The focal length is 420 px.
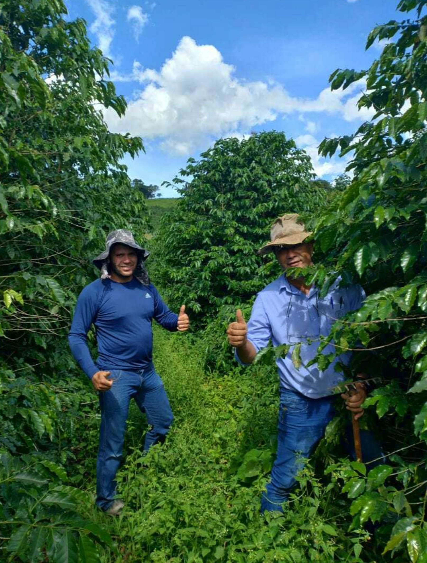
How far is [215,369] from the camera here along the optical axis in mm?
6309

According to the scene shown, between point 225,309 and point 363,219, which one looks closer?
point 363,219

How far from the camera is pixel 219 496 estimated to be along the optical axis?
2.54m

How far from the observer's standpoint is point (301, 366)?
2.49m

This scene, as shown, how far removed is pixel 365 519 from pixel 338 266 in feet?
3.62

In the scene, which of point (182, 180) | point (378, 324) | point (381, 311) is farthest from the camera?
point (182, 180)

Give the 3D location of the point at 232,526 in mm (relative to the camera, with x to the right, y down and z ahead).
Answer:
(102, 1337, 2291)

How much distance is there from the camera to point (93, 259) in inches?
147

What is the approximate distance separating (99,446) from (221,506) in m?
1.15

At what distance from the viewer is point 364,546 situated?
8.27 ft

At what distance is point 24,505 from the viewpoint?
1.51 metres

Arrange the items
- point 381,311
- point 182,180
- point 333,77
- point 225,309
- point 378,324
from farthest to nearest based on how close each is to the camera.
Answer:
point 182,180 → point 225,309 → point 333,77 → point 378,324 → point 381,311

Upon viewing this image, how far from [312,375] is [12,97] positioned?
2.33m

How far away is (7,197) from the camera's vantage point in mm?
3633

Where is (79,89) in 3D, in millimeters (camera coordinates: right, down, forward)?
(-1482, -2118, 4629)

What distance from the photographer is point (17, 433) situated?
2.67m

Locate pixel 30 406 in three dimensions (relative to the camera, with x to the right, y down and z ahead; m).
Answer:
(-1.10, 0.75, 2.51)

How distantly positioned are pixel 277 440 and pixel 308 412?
2.23ft

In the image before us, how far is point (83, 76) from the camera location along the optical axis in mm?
4266

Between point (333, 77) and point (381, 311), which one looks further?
point (333, 77)

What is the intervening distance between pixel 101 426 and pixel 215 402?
6.23 feet

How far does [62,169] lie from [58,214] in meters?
0.64
